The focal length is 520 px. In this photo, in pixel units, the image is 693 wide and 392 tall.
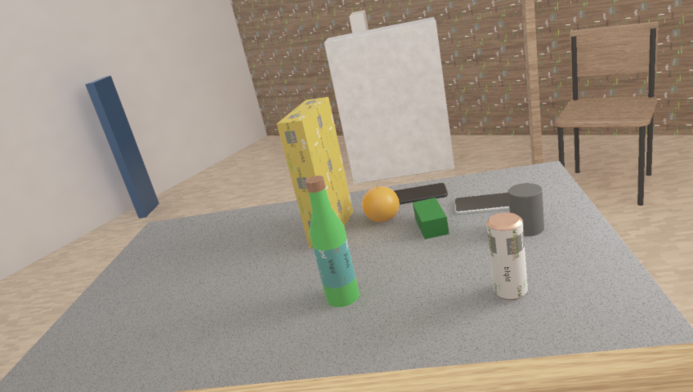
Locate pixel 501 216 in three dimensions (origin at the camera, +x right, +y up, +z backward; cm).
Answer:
(24.0, -3.2, -81.3)

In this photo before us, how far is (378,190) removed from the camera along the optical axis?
114.9 cm

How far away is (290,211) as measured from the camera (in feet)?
4.36

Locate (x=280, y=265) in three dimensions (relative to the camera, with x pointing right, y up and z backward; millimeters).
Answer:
(-136, -145, -1087)

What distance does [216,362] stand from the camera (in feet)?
2.76

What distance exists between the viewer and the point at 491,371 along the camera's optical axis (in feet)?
0.88

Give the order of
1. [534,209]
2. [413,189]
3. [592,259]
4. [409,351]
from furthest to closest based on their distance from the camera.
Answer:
[413,189]
[534,209]
[592,259]
[409,351]

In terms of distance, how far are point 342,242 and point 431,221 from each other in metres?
0.26

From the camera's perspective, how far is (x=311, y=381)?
0.945 feet

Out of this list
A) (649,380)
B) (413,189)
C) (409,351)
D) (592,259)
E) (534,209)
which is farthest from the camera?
(413,189)

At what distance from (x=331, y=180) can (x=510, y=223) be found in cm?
44.8

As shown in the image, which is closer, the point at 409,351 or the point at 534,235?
the point at 409,351

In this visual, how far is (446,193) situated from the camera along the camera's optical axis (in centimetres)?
122.6

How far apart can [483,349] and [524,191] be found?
355mm

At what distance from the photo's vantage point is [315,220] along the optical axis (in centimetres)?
86.1

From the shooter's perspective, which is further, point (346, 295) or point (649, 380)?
point (346, 295)

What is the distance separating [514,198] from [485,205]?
15.6 centimetres

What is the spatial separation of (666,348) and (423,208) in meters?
0.85

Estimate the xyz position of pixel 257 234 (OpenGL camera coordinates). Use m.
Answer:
(-0.213, -0.092, -1.247)

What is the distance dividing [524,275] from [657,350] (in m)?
0.58

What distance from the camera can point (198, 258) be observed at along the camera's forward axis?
119.5 centimetres

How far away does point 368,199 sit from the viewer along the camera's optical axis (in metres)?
1.15
